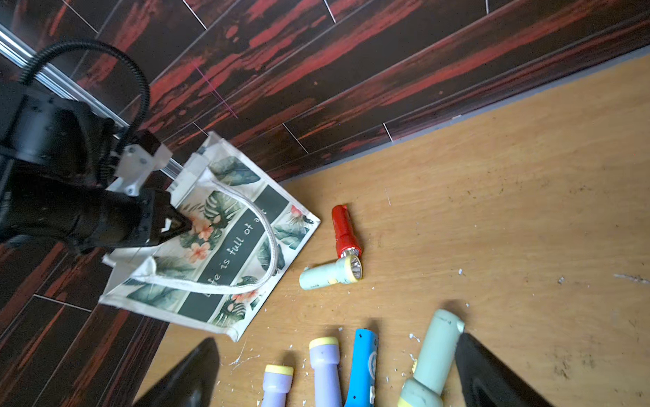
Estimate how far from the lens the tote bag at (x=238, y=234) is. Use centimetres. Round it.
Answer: 46
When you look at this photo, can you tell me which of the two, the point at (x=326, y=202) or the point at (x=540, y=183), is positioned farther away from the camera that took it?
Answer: point at (x=326, y=202)
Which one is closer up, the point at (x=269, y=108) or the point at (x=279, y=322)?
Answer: point at (x=279, y=322)
